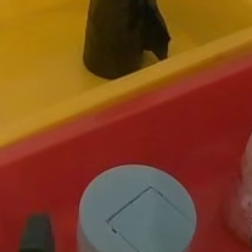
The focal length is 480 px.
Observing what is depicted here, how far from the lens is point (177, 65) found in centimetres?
27.8

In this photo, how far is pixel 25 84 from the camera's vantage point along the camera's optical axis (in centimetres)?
34.8

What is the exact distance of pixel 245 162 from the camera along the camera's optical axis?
24.7 cm

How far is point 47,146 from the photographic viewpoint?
231 mm

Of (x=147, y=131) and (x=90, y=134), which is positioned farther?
(x=147, y=131)

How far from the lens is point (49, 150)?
0.233m

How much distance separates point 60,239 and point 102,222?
8.6 cm

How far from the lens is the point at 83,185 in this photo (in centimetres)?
27.1

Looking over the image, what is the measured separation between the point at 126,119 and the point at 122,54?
9.6 centimetres

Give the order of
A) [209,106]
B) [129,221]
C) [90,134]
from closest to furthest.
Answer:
[129,221], [90,134], [209,106]

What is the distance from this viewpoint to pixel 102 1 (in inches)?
12.19

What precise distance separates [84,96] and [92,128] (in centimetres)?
2.2

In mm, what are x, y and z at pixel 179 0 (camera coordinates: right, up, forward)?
(44, 102, 388)

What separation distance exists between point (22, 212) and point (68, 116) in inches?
2.29

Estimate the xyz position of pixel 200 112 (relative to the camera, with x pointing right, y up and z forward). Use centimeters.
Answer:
(4.5, 0.8, 28.9)

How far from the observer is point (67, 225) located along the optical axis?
0.901 ft

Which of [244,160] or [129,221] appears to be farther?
[244,160]

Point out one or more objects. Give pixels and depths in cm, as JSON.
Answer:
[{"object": "blue-lidded jar", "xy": [134, 224], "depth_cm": 19.4}]
